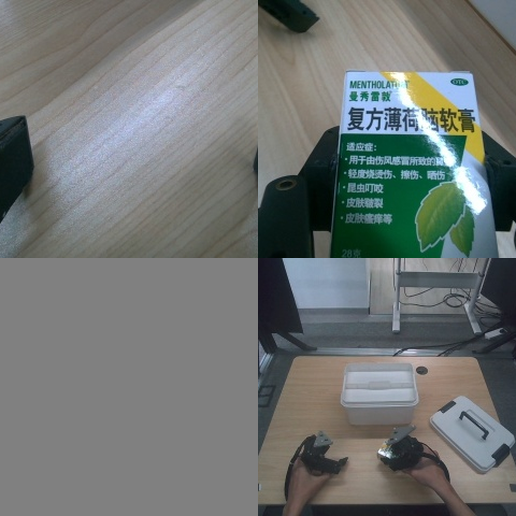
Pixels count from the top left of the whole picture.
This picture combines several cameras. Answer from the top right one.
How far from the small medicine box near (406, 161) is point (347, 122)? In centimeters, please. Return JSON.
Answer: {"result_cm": 2.2}
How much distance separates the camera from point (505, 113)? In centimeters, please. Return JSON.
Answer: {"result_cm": 16.2}
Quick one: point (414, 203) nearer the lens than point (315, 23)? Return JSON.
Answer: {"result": true}
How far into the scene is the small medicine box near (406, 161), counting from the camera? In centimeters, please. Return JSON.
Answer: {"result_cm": 6.9}
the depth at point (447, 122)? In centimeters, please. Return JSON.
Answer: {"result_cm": 7.2}
